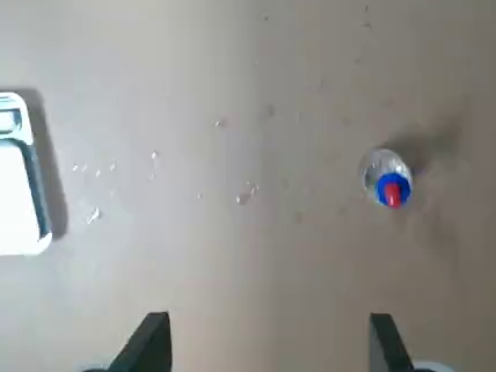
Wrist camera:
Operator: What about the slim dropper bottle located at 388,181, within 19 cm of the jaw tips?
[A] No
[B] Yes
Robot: A
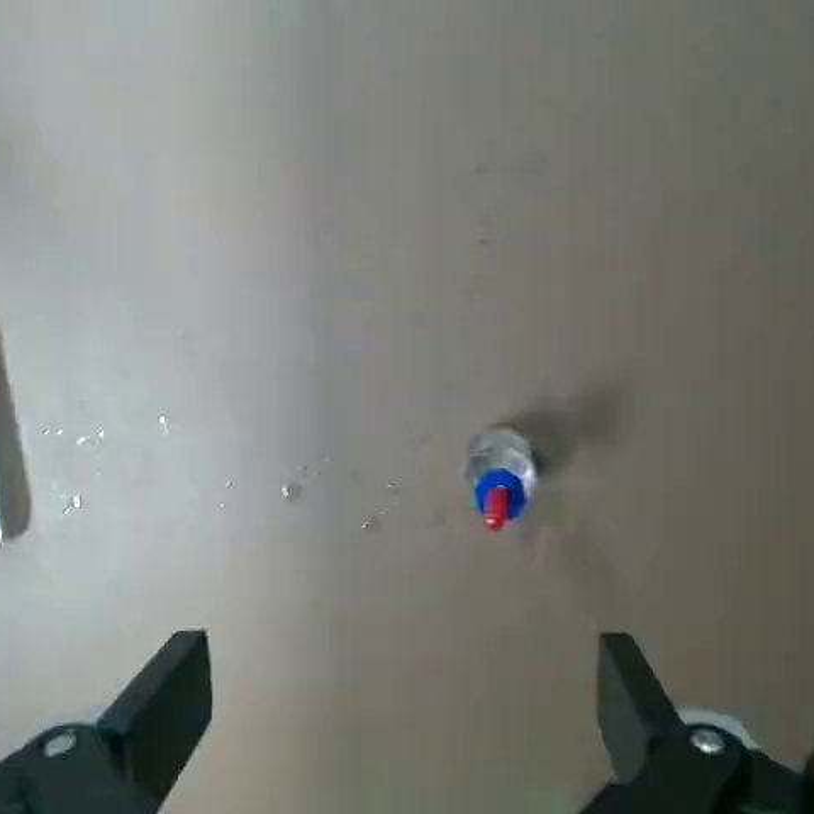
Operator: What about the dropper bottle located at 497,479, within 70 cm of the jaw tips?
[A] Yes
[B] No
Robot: A
